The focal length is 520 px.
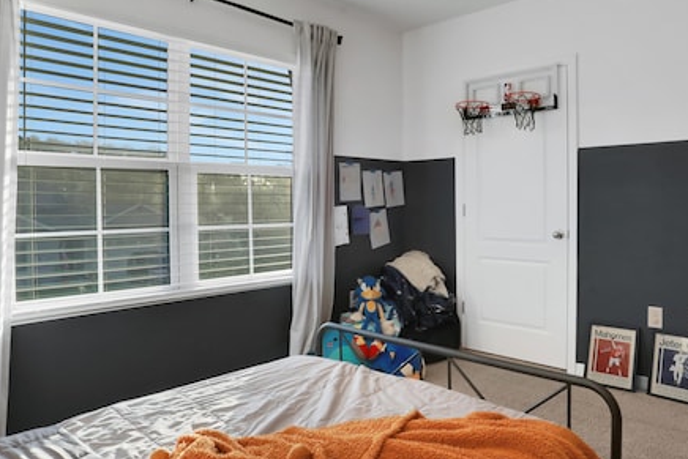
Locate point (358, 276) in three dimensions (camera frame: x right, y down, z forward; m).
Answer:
(0.13, 0.36, 4.03)

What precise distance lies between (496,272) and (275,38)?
2.30 meters

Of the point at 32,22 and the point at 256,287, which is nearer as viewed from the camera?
the point at 32,22

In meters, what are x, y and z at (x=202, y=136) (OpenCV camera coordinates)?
(-0.83, -0.56, 3.18)

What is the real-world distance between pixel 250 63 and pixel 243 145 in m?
0.54

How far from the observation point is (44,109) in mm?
2639

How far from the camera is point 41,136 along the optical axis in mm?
2636

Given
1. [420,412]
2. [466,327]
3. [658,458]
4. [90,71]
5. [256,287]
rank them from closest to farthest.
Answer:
[420,412] → [658,458] → [90,71] → [256,287] → [466,327]

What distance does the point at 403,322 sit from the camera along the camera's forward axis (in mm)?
3763

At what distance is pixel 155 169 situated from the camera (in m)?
3.01

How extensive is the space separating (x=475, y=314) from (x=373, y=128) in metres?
1.68

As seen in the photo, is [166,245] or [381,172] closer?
[166,245]

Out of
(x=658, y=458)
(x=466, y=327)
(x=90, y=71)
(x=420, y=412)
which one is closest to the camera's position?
(x=420, y=412)

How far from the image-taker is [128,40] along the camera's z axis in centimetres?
288

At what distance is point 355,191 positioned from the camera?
3.98m

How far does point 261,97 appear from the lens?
3.45m

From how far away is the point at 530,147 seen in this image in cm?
361

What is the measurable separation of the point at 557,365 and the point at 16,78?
11.6 ft

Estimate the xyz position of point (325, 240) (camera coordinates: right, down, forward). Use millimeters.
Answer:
(-116, 72, 3658)

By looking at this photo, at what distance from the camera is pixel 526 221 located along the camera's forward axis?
3663 mm

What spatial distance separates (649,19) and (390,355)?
106 inches

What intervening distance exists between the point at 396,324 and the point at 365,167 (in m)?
1.22

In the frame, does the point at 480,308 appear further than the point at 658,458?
Yes
